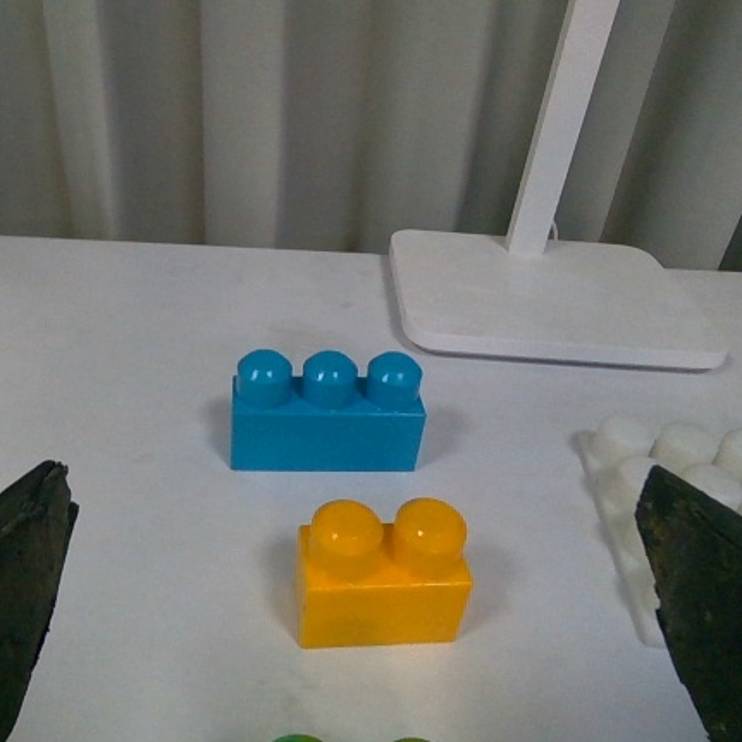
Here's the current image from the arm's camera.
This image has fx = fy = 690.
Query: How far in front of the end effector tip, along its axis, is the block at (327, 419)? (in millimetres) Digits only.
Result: 192
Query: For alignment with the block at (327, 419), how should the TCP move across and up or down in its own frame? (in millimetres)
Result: 11 to the right, 122 down
